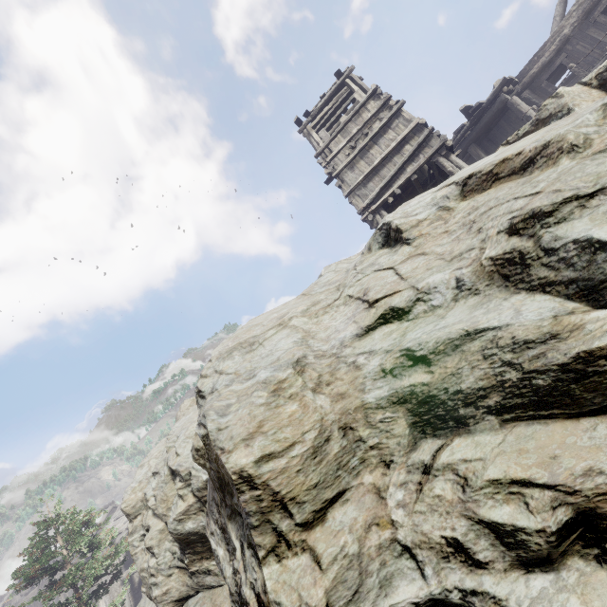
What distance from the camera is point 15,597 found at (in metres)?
31.3

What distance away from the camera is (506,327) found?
7.02ft

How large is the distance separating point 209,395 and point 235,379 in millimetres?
421

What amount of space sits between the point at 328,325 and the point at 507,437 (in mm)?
2050

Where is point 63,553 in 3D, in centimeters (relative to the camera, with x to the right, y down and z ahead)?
(-1029, 1070, 1299)

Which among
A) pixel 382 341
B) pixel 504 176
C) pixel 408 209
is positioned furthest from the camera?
pixel 408 209

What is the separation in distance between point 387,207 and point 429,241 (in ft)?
30.3

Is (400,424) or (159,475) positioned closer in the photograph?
(400,424)

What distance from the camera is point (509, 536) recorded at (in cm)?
186

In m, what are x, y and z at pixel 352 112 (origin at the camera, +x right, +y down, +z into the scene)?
(1.96, -7.67, 12.19)

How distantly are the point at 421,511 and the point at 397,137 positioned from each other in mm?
12060

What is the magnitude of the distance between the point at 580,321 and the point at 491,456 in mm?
1074

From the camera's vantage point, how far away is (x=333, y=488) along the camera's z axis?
2371 mm

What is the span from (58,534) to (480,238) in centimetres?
1950

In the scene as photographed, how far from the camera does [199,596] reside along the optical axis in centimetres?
640

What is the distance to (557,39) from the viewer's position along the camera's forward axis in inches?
522

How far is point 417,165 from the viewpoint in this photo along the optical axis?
35.3 feet

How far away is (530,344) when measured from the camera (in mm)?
2062

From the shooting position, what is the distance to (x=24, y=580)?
472 inches

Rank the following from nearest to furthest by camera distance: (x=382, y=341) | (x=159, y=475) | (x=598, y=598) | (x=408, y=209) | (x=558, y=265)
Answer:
1. (x=598, y=598)
2. (x=558, y=265)
3. (x=382, y=341)
4. (x=408, y=209)
5. (x=159, y=475)

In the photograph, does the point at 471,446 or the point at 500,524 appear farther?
the point at 471,446

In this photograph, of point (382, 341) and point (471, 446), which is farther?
point (382, 341)

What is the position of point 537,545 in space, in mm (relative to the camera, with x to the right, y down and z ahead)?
(1360, 1410, 1766)
